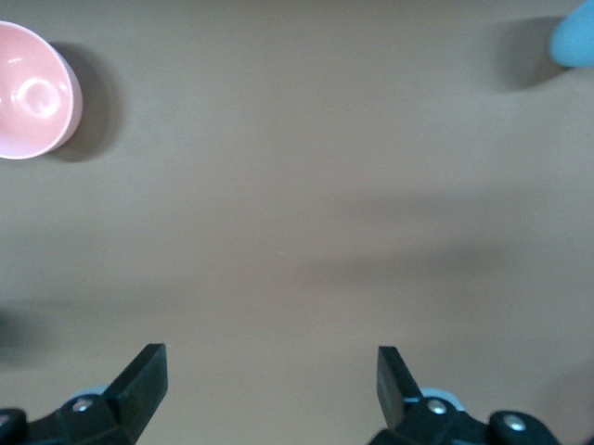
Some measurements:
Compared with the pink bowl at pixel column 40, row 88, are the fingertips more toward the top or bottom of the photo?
bottom
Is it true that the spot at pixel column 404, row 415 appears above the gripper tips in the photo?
no
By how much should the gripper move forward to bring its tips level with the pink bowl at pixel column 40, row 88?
0.27m
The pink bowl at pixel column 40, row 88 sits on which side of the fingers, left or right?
left
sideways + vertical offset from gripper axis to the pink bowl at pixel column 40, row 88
0.28m left, 0.19m up
